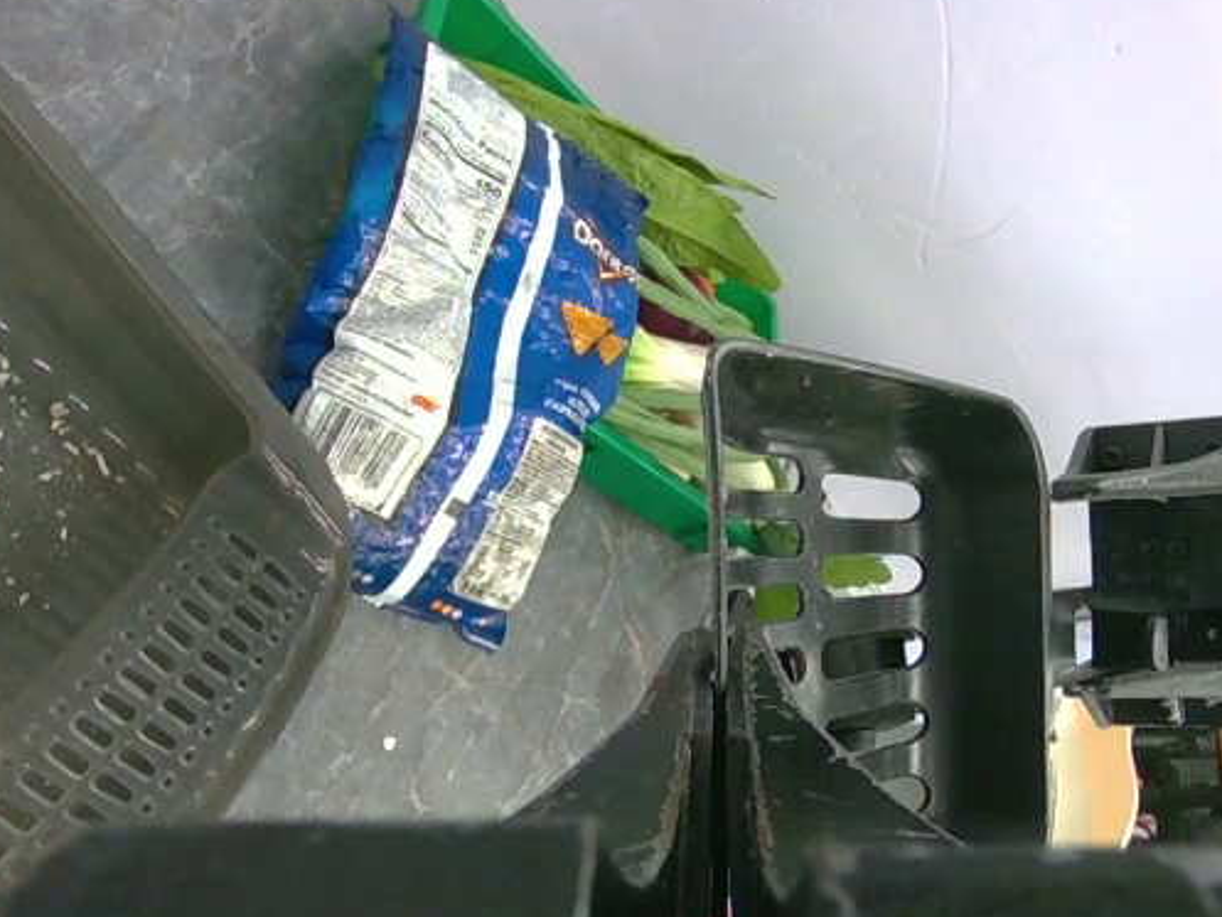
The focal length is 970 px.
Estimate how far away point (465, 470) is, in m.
0.460
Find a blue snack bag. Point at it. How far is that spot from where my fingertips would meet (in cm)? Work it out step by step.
Where the fingertips would meet: pixel (717, 642), depth ≈ 14.9 cm
Blue snack bag: pixel (453, 355), depth ≈ 45.8 cm
Ahead = object depth - fingertip depth = 45.8 - 14.9 = 30.9 cm
Right of the fingertips ≈ -13.1 cm
Down from the fingertips ≈ -9.6 cm
Straight-line distance = √(ahead² + right² + down²) = √(30.9² + (-13.1)² + (-9.6)²) = 34.9 cm
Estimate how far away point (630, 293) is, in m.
0.563
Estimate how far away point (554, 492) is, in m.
0.514
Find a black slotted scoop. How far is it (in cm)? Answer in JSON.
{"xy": [923, 667], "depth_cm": 20.3}
